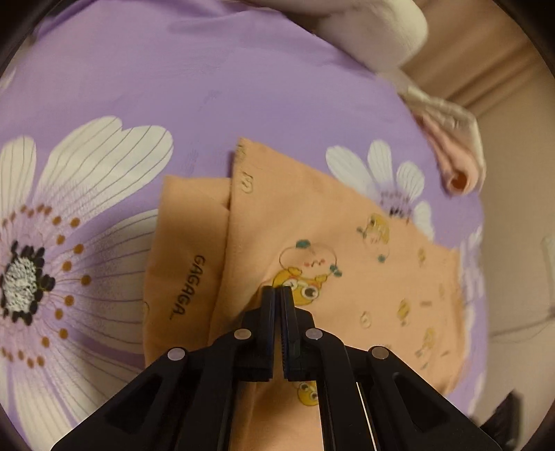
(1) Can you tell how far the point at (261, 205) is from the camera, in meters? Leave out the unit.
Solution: 0.124
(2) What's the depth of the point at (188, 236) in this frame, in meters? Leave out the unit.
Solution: 0.097
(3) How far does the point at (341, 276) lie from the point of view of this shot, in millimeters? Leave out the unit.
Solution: 139
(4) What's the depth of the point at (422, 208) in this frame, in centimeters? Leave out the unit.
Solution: 26.8
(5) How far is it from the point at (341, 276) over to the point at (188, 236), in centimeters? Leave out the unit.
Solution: 9.9
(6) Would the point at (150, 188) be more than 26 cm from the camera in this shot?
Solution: Nope
